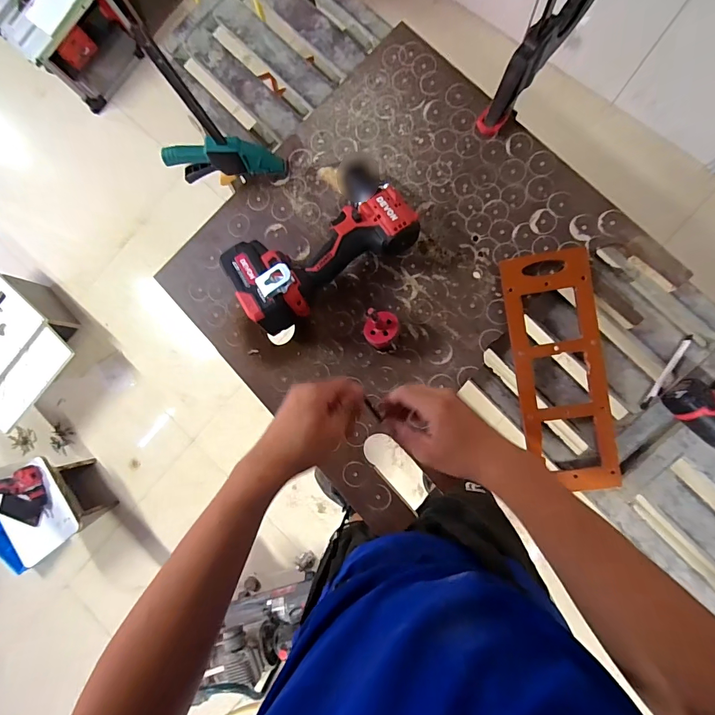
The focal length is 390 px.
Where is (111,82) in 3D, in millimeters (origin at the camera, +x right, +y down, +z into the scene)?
(-1092, -1212, 1703)

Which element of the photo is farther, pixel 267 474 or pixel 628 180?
pixel 628 180

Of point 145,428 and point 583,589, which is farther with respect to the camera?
point 145,428

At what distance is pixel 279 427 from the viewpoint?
377 mm

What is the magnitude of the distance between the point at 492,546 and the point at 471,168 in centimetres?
50.9

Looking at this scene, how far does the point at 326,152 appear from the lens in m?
0.60

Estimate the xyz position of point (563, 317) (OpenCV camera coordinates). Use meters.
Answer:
(0.284, -0.055, 0.562)

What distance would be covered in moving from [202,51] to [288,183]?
0.29 meters

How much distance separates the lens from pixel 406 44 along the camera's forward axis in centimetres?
59.3

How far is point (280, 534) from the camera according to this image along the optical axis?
148.3 centimetres

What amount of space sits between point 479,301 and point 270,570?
4.689 feet

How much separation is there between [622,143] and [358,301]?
155.7cm

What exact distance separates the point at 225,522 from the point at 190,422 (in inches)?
52.88

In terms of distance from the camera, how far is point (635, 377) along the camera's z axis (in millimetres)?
553

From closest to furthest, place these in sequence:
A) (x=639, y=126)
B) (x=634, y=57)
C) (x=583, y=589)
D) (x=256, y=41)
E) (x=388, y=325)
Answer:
(x=583, y=589) → (x=388, y=325) → (x=256, y=41) → (x=634, y=57) → (x=639, y=126)

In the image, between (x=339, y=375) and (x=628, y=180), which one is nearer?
(x=339, y=375)

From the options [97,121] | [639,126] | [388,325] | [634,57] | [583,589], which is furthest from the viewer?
[97,121]

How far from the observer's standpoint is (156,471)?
5.130 feet

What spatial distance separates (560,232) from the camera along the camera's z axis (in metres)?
0.55

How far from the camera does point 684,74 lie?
1.24 m

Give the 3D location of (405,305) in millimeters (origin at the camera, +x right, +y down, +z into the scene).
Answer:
(67, -74, 568)

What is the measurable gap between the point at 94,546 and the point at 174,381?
29.87 inches

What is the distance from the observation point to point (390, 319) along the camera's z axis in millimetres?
531
